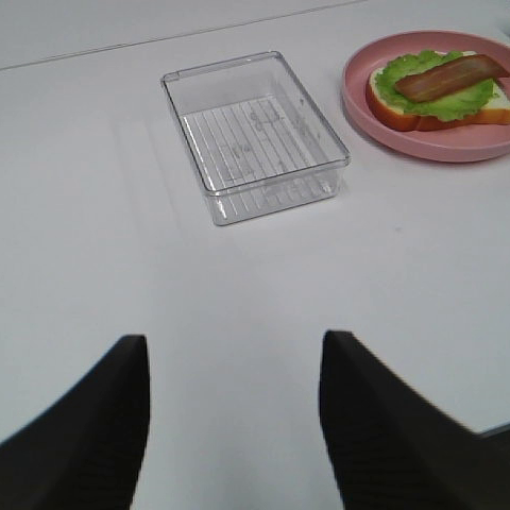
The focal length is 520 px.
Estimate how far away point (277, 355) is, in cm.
39.0
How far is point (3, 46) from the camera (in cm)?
70.1
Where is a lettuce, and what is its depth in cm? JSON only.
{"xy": [465, 101], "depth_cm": 53.6}
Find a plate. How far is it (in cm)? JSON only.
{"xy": [475, 142], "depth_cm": 52.6}
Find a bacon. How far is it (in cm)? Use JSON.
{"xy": [452, 77], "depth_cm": 54.9}
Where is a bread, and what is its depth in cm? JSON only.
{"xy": [499, 111], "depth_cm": 53.0}
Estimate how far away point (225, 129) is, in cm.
56.8
